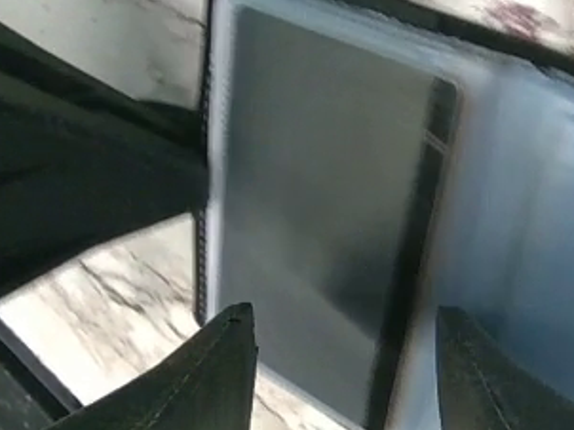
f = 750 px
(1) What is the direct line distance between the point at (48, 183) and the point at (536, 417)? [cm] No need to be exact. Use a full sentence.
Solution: The vector from the point at (48, 183) to the point at (536, 417) has a length of 11 cm.
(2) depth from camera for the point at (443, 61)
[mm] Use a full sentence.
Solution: The camera is separated from the point at (443, 61) by 127 mm.
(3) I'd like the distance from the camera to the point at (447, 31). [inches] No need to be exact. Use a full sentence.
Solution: The camera is separated from the point at (447, 31) by 5 in.
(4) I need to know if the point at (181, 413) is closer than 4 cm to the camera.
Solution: Nope
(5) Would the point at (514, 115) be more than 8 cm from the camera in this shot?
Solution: Yep
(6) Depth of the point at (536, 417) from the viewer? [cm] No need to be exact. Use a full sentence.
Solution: From where the picture was taken, the point at (536, 417) is about 8 cm away.
